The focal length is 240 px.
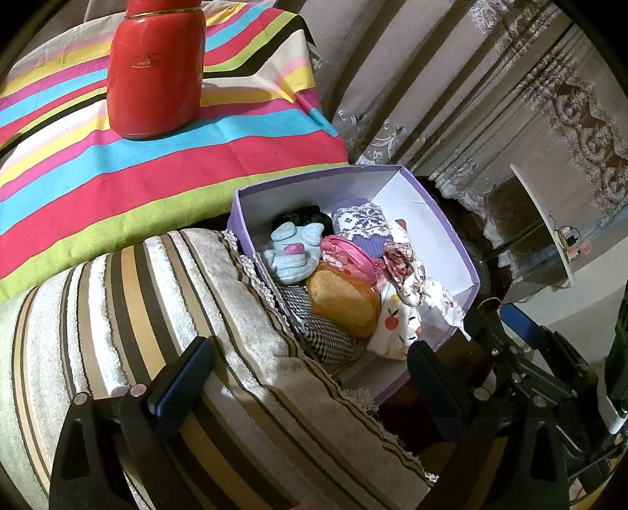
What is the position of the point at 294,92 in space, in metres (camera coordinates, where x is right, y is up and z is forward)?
(-0.028, 0.303, 0.329)

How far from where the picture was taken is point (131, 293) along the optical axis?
105 millimetres

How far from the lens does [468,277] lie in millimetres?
344

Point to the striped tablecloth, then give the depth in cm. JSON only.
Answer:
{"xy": [118, 157], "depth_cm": 19.3}

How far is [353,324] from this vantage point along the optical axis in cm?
24.9

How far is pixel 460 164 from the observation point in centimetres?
132.2

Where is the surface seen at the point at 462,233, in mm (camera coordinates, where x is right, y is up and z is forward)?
(1160, 278, 1562)

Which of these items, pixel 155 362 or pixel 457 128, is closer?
pixel 155 362

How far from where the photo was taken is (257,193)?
240 millimetres

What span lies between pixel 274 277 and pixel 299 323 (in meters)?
0.061

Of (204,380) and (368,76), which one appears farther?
(368,76)

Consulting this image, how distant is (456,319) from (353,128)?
86.1cm

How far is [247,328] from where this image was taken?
0.122 m

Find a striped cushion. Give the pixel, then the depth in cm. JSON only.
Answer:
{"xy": [130, 298], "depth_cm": 10.2}

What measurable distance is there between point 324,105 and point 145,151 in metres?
0.739

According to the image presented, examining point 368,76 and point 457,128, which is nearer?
point 368,76

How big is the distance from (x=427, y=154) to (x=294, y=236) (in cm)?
134.9

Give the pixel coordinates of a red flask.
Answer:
(157, 67)

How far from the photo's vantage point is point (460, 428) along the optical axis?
0.169ft

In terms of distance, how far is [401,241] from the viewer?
322 millimetres
